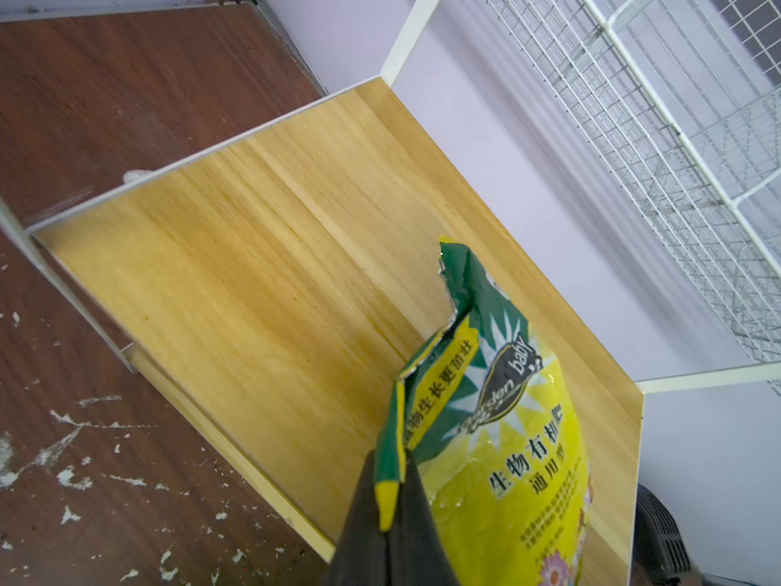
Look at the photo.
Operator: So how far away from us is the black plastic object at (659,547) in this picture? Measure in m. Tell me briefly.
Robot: 0.457 metres or so.
